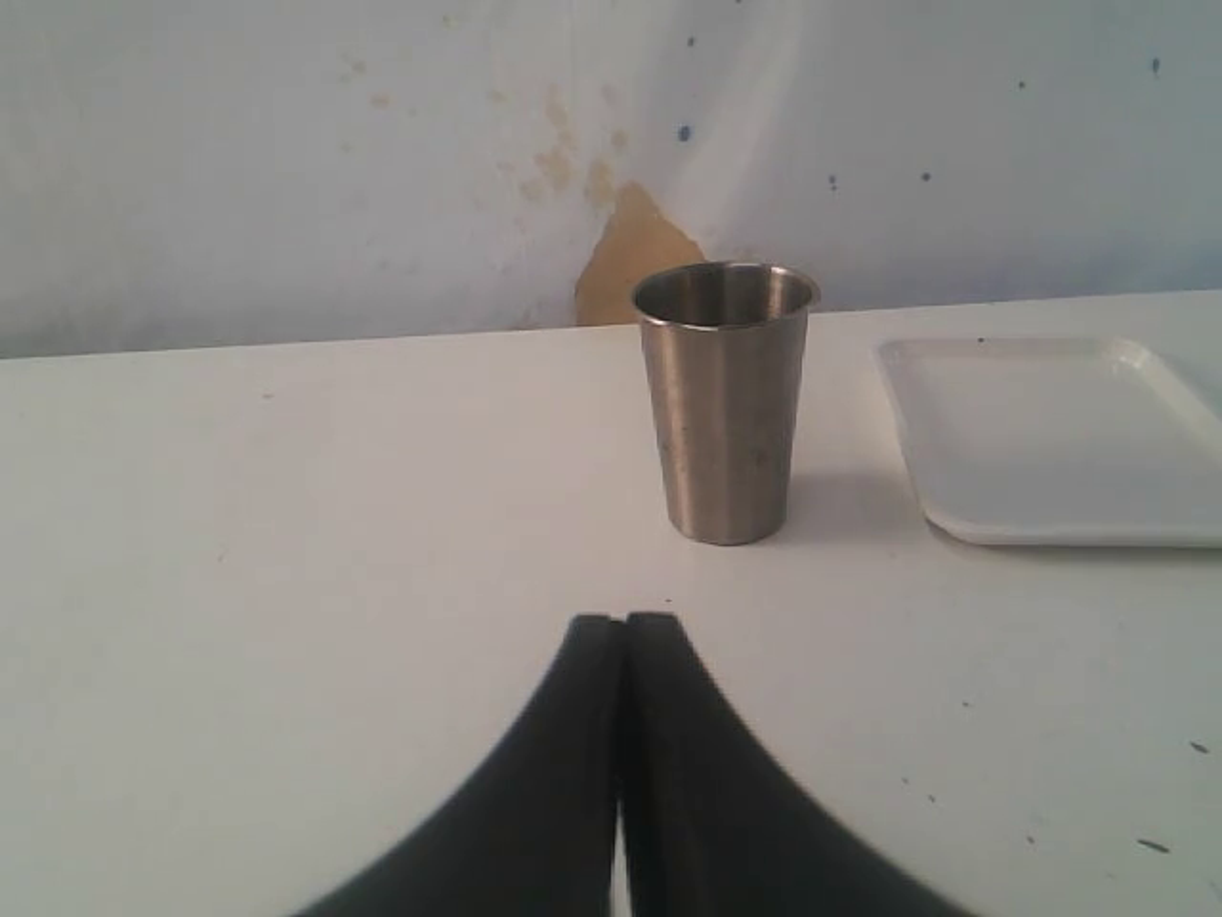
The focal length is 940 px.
width of the steel tumbler near (x=724, y=402) in scene (metres): 0.069
longest side of the steel tumbler near (x=724, y=402) (metres): 0.141
the steel tumbler near (x=724, y=402) vs the tray near (x=1039, y=444) nearer camera: steel tumbler
estimated 3D distance, the steel tumbler near (x=724, y=402) to the tray near (x=1039, y=444) (metres): 0.227
